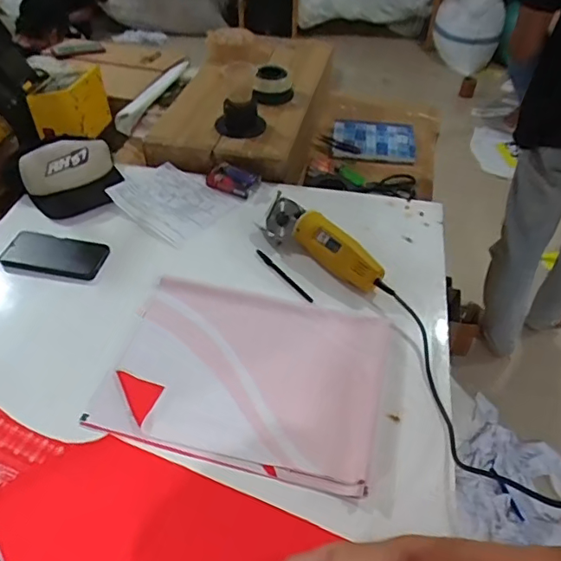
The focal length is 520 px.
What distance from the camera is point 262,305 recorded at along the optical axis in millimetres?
793

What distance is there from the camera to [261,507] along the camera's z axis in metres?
0.602

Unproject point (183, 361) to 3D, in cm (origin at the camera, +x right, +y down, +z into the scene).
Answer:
(-13.3, 11.2, 72.0)

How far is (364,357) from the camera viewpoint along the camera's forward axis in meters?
0.722

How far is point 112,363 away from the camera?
0.726 m

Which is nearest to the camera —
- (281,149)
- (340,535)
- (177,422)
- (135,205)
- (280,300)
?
(340,535)

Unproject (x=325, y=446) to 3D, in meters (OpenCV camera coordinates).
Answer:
(0.056, 0.204, 0.642)

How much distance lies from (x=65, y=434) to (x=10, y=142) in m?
0.843

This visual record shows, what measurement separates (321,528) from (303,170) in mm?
847

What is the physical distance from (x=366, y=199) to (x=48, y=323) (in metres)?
0.596

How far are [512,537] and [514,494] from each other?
102mm

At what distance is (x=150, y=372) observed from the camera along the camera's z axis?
28.31 inches

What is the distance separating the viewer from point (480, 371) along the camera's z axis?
179.2 cm

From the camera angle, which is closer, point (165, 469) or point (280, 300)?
point (165, 469)

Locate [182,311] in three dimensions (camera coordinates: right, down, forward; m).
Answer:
(-0.147, 0.046, 0.784)

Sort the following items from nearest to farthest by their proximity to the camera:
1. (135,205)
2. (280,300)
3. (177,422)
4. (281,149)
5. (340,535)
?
1. (340,535)
2. (177,422)
3. (280,300)
4. (135,205)
5. (281,149)

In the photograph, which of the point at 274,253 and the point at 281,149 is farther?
the point at 281,149

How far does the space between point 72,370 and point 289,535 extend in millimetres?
366

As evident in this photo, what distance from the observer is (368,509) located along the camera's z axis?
599 millimetres

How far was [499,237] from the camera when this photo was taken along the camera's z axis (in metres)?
1.447

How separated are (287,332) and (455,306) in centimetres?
108.7

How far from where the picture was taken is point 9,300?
808 millimetres

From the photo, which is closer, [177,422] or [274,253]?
[177,422]
